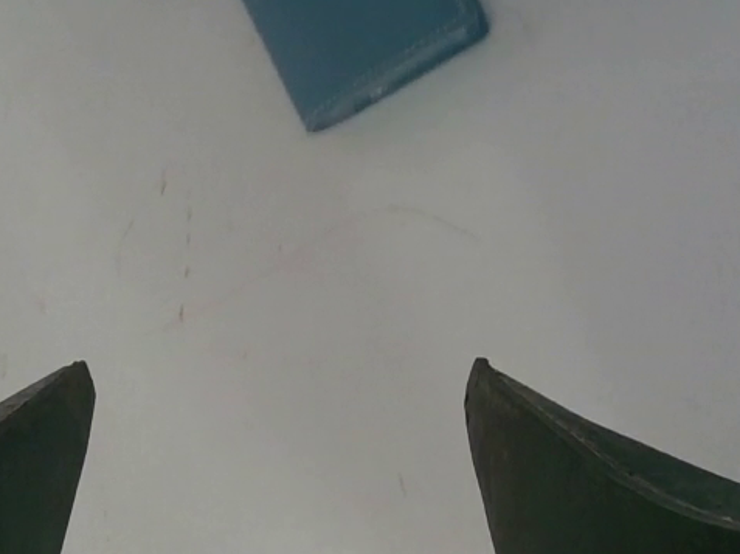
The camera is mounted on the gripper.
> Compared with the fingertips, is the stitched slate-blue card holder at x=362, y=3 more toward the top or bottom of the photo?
top
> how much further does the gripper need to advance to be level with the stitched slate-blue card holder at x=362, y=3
roughly 5.9 in
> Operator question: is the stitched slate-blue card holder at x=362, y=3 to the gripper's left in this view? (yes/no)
no
